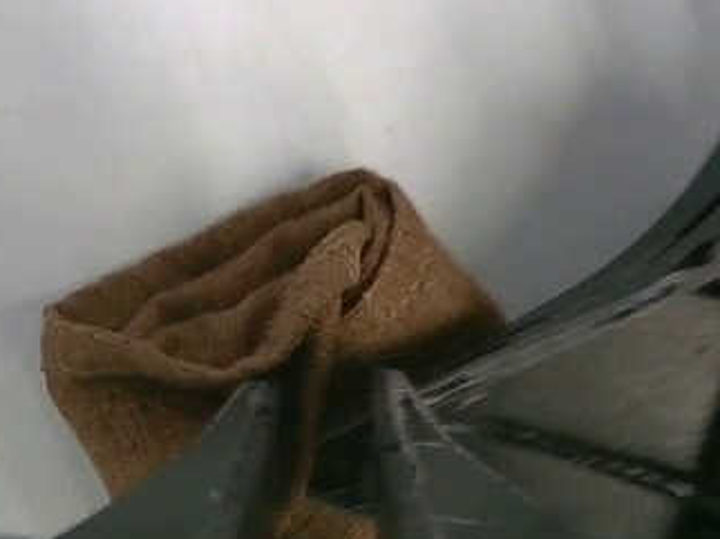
Operator: Quick one: depth of the point at (229, 376)?
Robot: 145 mm
Operator: Is it more than 450 mm from the camera to the point at (318, 97)? Answer yes or no.
Robot: no
Operator: What's the distance between the point at (548, 200) and the point at (229, 376)?
Robot: 93 mm
Operator: Tell me the distance between the camera and the point at (607, 95).
Robot: 209 mm
Operator: Along the viewing direction, how far away is the point at (95, 528)?
Robot: 84 mm
Operator: How far back from the lens is the point at (148, 7)?
Robot: 166 mm
Operator: How far away does the point at (548, 200) sit from the point where this was shot?
Robot: 203 mm
